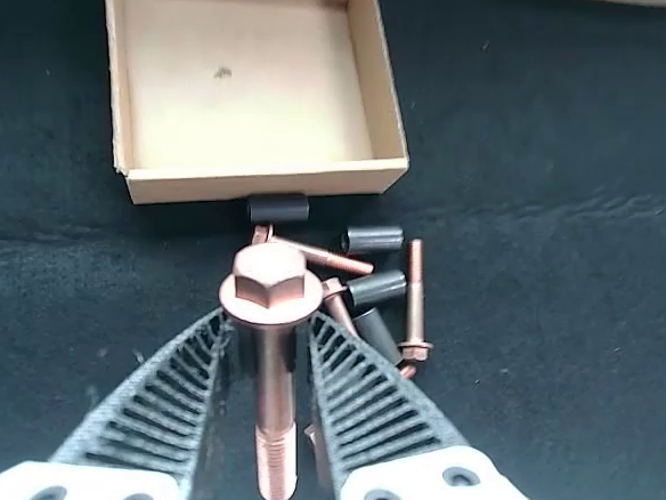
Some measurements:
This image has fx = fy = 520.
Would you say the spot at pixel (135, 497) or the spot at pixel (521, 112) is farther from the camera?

spot at pixel (521, 112)

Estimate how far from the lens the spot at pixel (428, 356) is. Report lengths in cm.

31.5

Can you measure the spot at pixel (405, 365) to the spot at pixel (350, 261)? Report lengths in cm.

6.8

